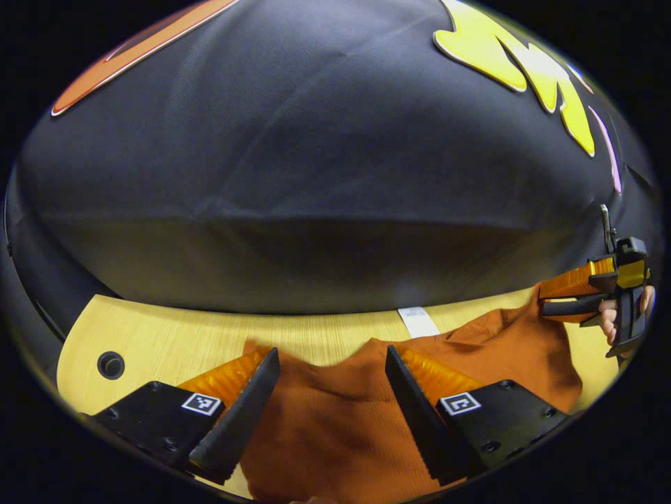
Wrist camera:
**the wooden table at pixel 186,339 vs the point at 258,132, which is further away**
the wooden table at pixel 186,339

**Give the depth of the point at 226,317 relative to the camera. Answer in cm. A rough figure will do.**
~26 cm

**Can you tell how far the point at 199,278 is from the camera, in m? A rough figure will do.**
~0.20 m

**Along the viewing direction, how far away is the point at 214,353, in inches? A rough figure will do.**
~8 in

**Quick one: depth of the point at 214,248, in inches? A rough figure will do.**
~7 in

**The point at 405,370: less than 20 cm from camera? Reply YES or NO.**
YES

